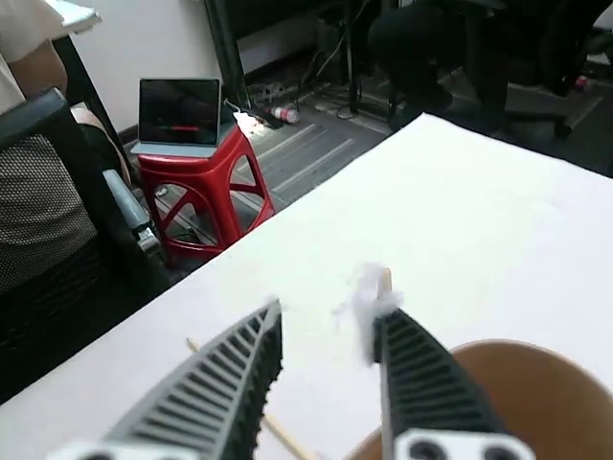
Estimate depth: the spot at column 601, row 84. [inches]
83.5 in
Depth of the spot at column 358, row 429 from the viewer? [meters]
0.331 m
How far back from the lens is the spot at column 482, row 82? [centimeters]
163.6 cm
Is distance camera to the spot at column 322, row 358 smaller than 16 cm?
Nope
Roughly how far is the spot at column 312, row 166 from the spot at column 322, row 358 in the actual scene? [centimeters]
159.5 cm
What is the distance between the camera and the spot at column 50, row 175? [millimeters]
521 mm
